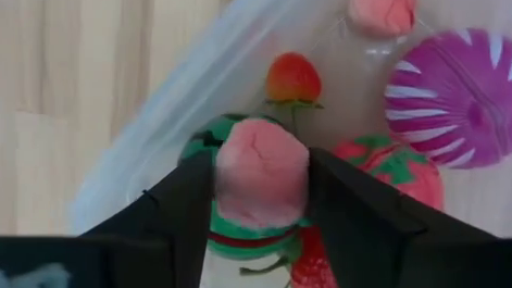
(1) How broad is the strawberry? I need it in cm. Roughly is fine.
Solution: approx. 2 centimeters
(2) Looking at this photo, what's the depth of the pink berry? I need it in cm. Roughly is fine.
Solution: approx. 14 centimeters
